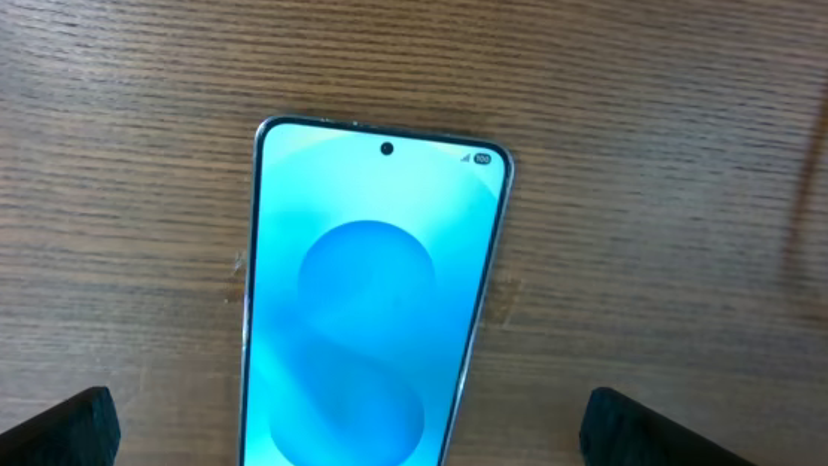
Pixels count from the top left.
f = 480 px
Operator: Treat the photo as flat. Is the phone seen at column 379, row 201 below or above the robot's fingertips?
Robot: In the photo, the phone seen at column 379, row 201 is above the robot's fingertips.
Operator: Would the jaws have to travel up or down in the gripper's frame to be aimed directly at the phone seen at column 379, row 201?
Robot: You'd move up.
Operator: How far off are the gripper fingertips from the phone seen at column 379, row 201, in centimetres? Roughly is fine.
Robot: About 6cm from the phone.
